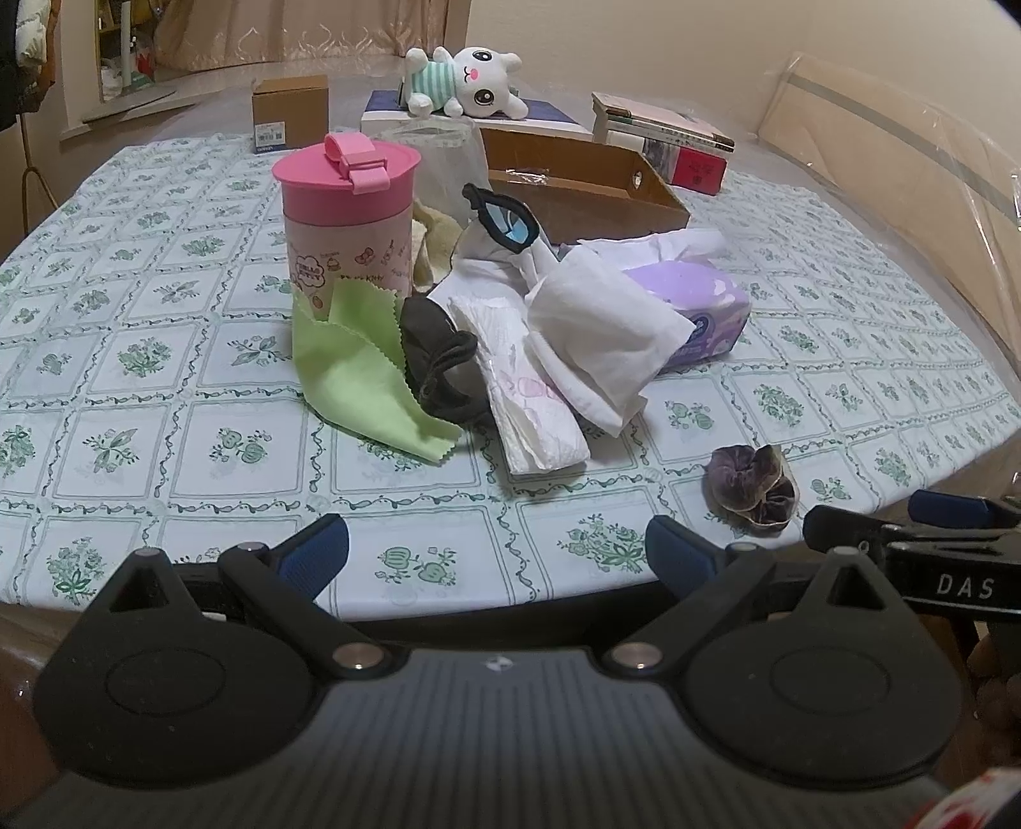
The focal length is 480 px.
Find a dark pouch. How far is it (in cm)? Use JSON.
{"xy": [441, 370], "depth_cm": 25.3}
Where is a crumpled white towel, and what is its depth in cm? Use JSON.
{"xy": [600, 332], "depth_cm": 25.8}
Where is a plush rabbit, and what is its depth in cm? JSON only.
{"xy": [466, 80], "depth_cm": 57.7}
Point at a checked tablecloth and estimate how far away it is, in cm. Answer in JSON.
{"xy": [160, 358], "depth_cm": 28.9}
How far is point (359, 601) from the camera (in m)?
0.201
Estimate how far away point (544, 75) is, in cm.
129.1
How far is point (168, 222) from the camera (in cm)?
42.6
